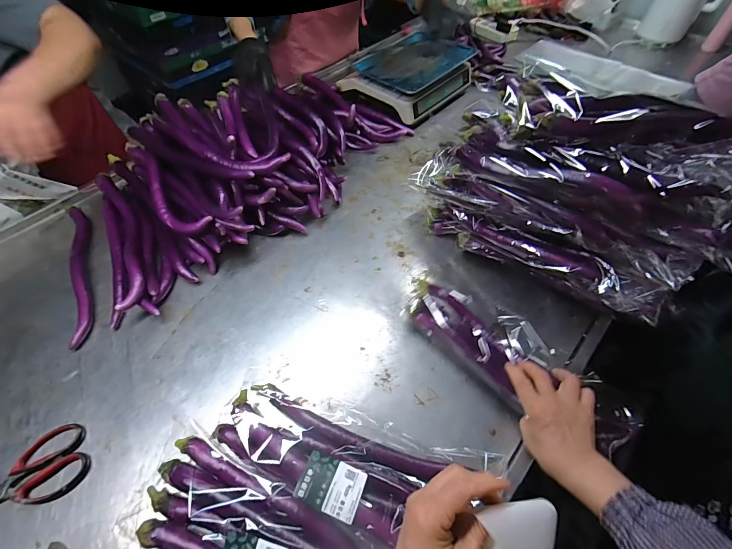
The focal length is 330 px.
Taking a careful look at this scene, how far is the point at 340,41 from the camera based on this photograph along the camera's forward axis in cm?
113.1

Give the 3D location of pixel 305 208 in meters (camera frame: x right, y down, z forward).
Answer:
(-0.136, -0.146, 0.740)

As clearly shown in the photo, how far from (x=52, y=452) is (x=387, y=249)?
25.71 inches

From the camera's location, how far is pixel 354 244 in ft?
2.41

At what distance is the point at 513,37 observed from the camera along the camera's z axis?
4.280ft

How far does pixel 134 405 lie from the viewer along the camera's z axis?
1.784 ft

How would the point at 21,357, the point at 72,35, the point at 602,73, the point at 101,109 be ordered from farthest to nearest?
the point at 602,73, the point at 101,109, the point at 72,35, the point at 21,357

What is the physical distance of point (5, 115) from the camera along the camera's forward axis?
1.831ft

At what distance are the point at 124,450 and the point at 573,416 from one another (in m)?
0.65

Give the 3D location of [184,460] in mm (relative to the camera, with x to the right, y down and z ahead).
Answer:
(-264, 270, 483)

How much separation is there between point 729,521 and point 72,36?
1546 millimetres

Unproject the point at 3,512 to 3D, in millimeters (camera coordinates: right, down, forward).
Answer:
(-505, 331, 463)

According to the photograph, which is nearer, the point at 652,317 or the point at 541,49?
the point at 652,317

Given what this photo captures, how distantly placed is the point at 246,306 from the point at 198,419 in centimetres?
21.1

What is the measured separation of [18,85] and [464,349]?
2.915 feet

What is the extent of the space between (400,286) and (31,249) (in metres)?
0.86

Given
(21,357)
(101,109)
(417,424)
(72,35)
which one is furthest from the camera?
(101,109)

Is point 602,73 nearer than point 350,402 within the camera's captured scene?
No

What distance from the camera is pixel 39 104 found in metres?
0.58

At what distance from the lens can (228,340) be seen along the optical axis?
2.002 ft

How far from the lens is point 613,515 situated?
35.0 cm

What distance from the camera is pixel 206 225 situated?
653mm
